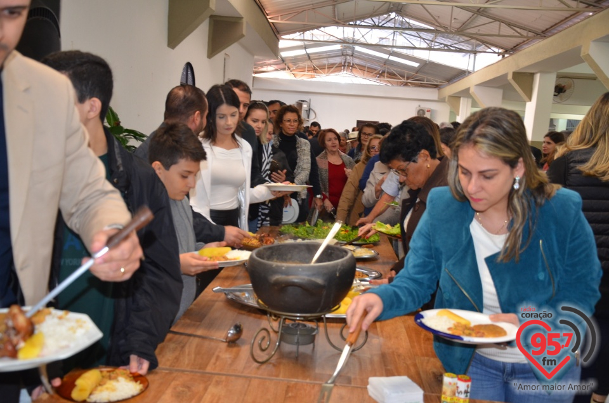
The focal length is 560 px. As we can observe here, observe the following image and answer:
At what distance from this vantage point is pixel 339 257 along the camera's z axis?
1.60 metres

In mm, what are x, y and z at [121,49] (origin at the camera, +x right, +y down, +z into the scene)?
(-1588, -1316, 4898)

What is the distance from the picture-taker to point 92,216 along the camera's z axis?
4.05 ft

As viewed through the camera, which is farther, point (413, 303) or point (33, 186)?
point (413, 303)

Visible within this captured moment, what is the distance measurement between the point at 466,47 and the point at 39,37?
12.3 meters

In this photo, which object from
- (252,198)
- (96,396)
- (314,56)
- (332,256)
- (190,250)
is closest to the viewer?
(96,396)

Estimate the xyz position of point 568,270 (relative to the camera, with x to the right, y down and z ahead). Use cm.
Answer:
(78, 20, 166)

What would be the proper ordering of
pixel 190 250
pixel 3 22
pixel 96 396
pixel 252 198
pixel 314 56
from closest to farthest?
1. pixel 3 22
2. pixel 96 396
3. pixel 190 250
4. pixel 252 198
5. pixel 314 56

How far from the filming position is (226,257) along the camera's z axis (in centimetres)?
245

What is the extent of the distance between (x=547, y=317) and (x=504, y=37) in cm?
1088

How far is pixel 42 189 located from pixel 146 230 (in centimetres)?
52

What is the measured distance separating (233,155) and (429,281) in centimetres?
194

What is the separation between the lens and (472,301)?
172 cm

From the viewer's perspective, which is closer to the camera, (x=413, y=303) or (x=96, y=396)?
(x=96, y=396)

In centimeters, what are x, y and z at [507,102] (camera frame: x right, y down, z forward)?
(648, -315, 1798)

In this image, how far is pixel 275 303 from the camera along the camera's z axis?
143 centimetres

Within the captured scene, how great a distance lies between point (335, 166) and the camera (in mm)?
6000

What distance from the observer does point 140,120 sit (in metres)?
5.65

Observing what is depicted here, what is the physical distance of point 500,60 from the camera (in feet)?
41.1

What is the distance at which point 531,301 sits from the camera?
5.50 ft

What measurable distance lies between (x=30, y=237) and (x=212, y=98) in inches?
91.8

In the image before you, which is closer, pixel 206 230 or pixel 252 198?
pixel 206 230

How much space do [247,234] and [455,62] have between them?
13658 millimetres
